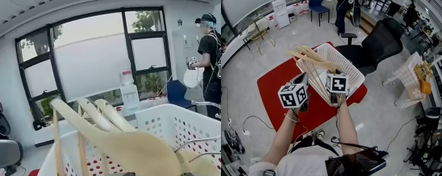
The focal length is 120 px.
Between the spot at (123,70) and the spot at (88,89), how far is it in meters? A rough figure will do. Answer: 1.2 m
Quick one: depth of the spot at (195,35) in meters? A rough figure will do. Answer: 2.0 m
Report the depth value at the spot at (89,91). Use meters. A rough figure will do. Answer: 3.1 m
Depth estimate for the spot at (88,89), please. Use meters. A rough figure will do. Answer: 3.1 m
Guess how far the spot at (104,12) is from the lens. Use meters. A rough figure will do. Answer: 2.9 m
